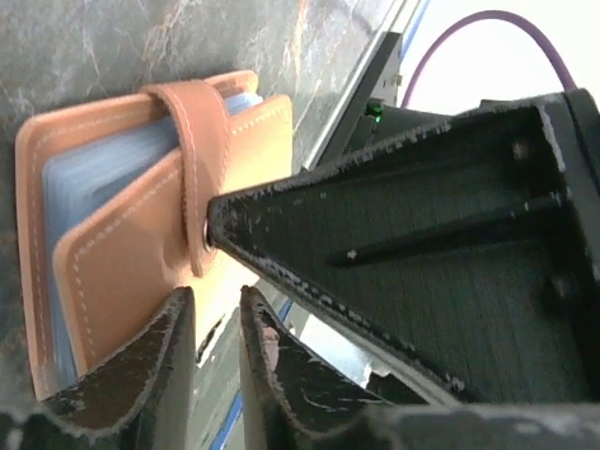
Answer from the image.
Input: how far left or right do the fingers have to go to be in line with the card holder near 131,253
Report lengths in inches. Use signs: + is right.
Output: -0.7
